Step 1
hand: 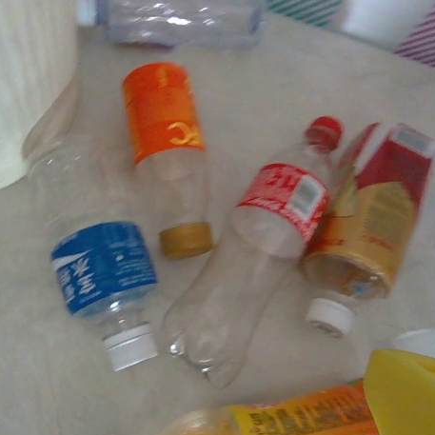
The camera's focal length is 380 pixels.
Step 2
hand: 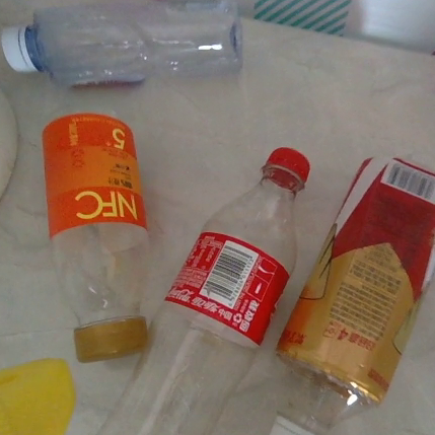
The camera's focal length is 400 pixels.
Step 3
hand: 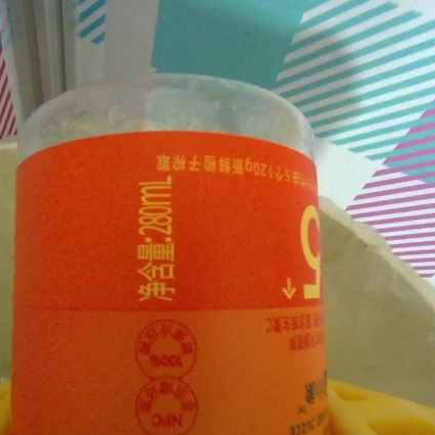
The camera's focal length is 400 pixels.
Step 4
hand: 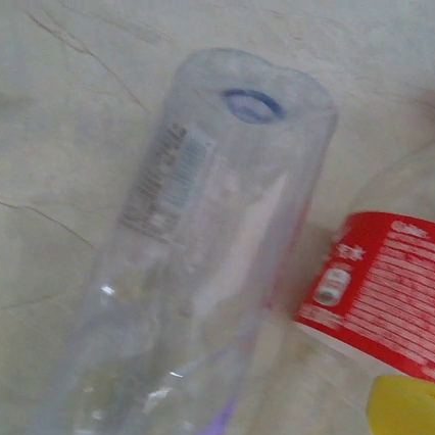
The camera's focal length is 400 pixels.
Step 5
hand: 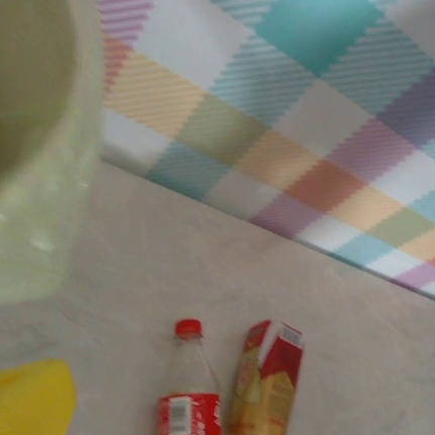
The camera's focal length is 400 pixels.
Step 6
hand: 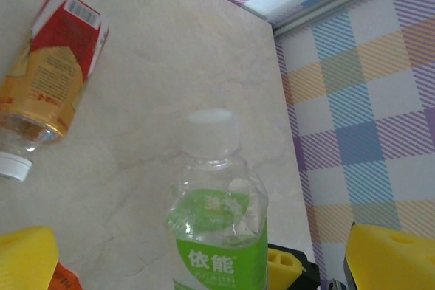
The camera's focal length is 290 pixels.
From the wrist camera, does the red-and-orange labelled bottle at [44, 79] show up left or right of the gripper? left
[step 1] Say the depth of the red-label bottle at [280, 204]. approx. 0.26 meters
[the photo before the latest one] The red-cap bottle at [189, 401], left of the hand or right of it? left
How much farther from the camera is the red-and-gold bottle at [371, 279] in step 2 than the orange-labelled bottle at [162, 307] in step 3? 0.16 meters
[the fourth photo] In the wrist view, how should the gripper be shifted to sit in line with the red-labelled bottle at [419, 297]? right by 0.07 meters; up by 0.01 meters
